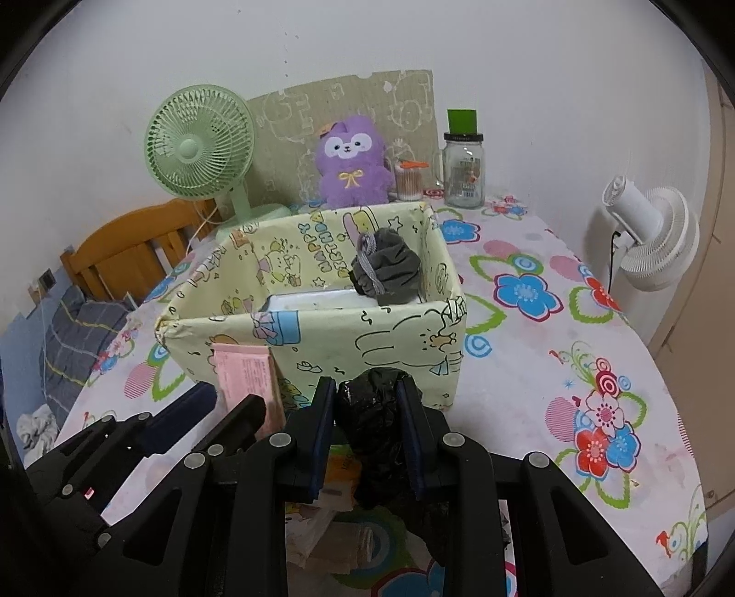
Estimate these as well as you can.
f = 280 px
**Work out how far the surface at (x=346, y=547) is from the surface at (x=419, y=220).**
Around 25.8 cm.

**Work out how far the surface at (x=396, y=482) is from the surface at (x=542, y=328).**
Around 20.7 cm.

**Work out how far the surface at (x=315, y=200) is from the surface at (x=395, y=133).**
Around 24.2 cm.

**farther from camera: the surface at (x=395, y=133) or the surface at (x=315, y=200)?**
The surface at (x=315, y=200).

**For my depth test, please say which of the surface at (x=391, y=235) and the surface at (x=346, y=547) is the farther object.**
The surface at (x=391, y=235).

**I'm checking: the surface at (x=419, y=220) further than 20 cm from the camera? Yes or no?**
Yes.

